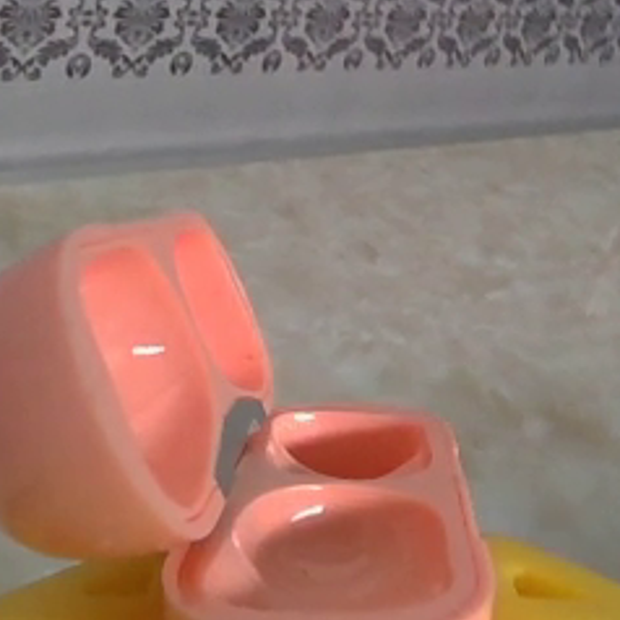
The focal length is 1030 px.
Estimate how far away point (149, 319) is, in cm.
8.1
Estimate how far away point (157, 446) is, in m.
0.070
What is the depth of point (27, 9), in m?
0.493
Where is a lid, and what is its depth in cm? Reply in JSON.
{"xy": [95, 371], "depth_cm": 6.0}
